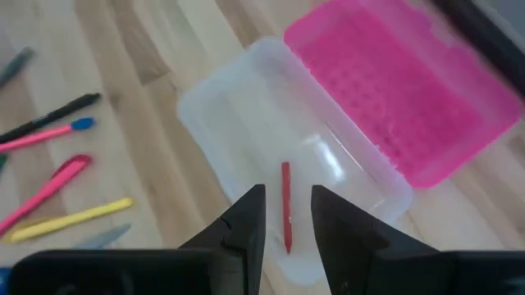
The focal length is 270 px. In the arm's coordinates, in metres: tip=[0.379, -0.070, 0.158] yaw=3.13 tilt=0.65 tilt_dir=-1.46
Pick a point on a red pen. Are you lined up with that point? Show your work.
Red pen: at (285, 204)
Where the gripper would land if lowered straight down: (288, 215)
Error right in the picture ≈ -0.002 m
Error up in the picture ≈ 0.011 m
Picture right, in the arm's axes = (cos(yaw), sin(yaw)) = (cos(3.13), sin(3.13)) = (-1.000, 0.012)
Picture up, in the arm's axes = (-sin(yaw), cos(yaw)) = (-0.012, -1.000)
Move = error right × picture right + error up × picture up = -0.002 × (-1.000, 0.012) + 0.011 × (-0.012, -1.000) = (0.002, -0.011) m
Goal = tip + move = (0.379, -0.070) + (0.002, -0.011) = (0.381, -0.081) m
Distance to move = √(0.002² + (-0.011)²) = 0.011 m
Lined up (within 0.02 m)? 0.011 < 0.02, so yes
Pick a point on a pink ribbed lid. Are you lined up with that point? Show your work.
Pink ribbed lid: at (394, 106)
Where the gripper would land if lowered straight down: (288, 215)
Error right in the picture ≈ 0.116 m
Error up in the picture ≈ 0.113 m
Picture right, in the arm's axes = (cos(yaw), sin(yaw)) = (cos(3.13), sin(3.13)) = (-1.000, 0.012)
Picture up, in the arm's axes = (-sin(yaw), cos(yaw)) = (-0.012, -1.000)
Move = error right × picture right + error up × picture up = 0.116 × (-1.000, 0.012) + 0.113 × (-0.012, -1.000) = (-0.117, -0.112) m
Goal = tip + move = (0.379, -0.070) + (-0.117, -0.112) = (0.262, -0.182) m
Distance to move = √((-0.117)² + (-0.112)²) = 0.162 m
Lined up (within 0.02 m)? 0.162 ≥ 0.02, so no
